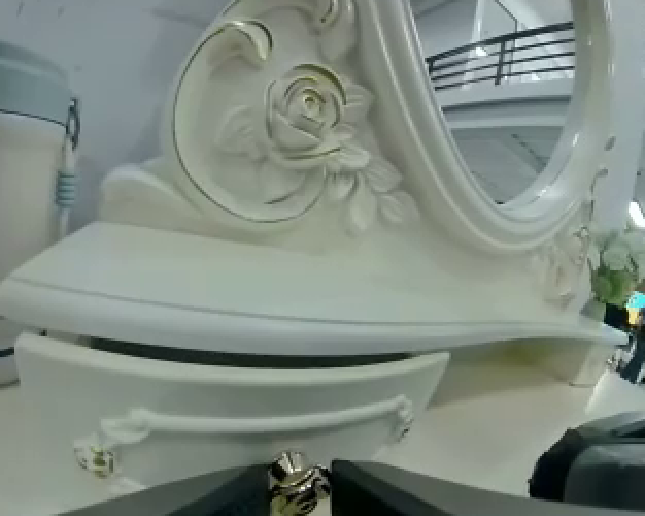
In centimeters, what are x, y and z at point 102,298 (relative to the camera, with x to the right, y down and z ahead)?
(-6.0, 1.0, 7.3)

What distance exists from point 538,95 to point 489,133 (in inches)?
31.72

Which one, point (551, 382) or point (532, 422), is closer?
point (532, 422)

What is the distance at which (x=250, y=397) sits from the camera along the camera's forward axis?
0.095 m

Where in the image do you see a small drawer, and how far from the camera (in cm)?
[233, 391], 9.2 cm

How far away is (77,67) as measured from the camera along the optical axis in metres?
0.178

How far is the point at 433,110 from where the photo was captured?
0.248 m

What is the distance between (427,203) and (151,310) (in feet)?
0.856

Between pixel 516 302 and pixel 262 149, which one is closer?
pixel 262 149

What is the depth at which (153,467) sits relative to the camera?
83mm

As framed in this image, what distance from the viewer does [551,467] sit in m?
0.075

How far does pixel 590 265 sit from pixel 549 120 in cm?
323.4

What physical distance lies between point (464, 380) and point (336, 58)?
12.47 inches

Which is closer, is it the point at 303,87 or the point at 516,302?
the point at 303,87

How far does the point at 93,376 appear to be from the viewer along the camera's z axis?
7.6 centimetres

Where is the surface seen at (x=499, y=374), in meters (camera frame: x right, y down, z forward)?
(0.220, 0.137, 0.337)

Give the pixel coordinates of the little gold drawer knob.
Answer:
[297,486]

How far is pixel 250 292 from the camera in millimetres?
112

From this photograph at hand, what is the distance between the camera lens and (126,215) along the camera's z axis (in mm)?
178
